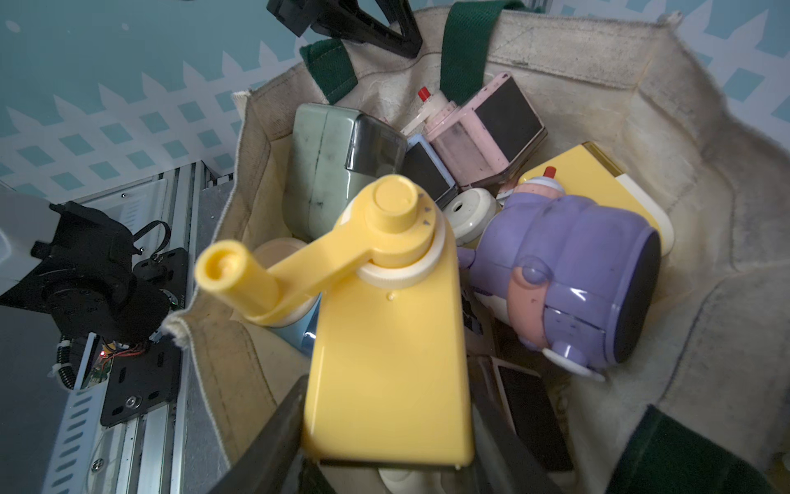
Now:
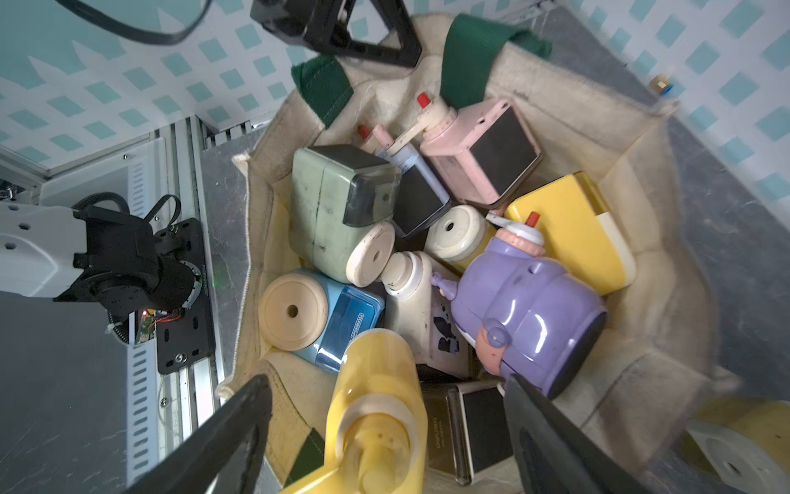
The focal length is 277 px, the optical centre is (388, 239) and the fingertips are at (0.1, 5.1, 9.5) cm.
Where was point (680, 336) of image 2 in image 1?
[766, 232]
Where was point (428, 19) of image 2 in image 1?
[428, 14]
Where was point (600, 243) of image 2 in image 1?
[624, 201]
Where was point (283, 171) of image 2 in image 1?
[283, 129]
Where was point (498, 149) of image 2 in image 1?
[504, 116]
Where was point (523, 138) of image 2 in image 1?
[527, 107]
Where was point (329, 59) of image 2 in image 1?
[336, 43]
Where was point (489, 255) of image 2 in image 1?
[507, 210]
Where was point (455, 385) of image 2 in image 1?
[487, 356]
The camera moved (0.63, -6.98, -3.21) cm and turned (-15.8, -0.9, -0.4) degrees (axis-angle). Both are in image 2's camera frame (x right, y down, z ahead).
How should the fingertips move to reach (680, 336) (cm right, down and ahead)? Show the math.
Match in image 1: (766, 232)
Lens distortion: small
Corrected for the turn = (766, 232) rotated by (15.8, 0.9, 0.4) degrees = (797, 155)
Disparity in y = 155 - 336 = -181 px
Pixels from centre = 155 - 239 = -84 px
Depth = (focal length · move down - pixels from centre · move ahead) / disparity = (277 · (-6.98) - (-84) · (-3.21)) / (-181) = (-1933.46 - 269.64) / (-181) = -2203.1 / (-181) = 12.2 cm
Right of the camera ≈ 12.9 cm
Down from the camera ≈ 4.0 cm
Offset = (right, down, depth) - fingertips = (12.9, 4.0, 12.2) - (0.1, 5.1, 9.5) = (12.8, -1.1, 2.7) cm
Between the fingers? no
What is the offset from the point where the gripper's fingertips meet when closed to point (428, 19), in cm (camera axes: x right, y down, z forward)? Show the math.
Match in image 1: (428, 14)
Lens distortion: small
Corrected for the turn = (428, 14) rotated by (15.8, 0.9, 0.4) degrees = (450, -156)
Disparity in y = -156 - 19 = -175 px
Pixels from centre = -156 - 239 = -395 px
Depth = (focal length · move down - pixels from centre · move ahead) / disparity = (277 · (-6.98) - (-395) · (-3.21)) / (-175) = (-1933.46 - 1267.95) / (-175) = -3201.41 / (-175) = 18.3 cm
Right of the camera ≈ 2.7 cm
Down from the camera ≈ -13.6 cm
Offset = (right, down, depth) - fingertips = (2.7, -13.6, 18.3) - (0.1, 5.1, 9.5) = (2.6, -18.7, 8.8) cm
Between the fingers? no
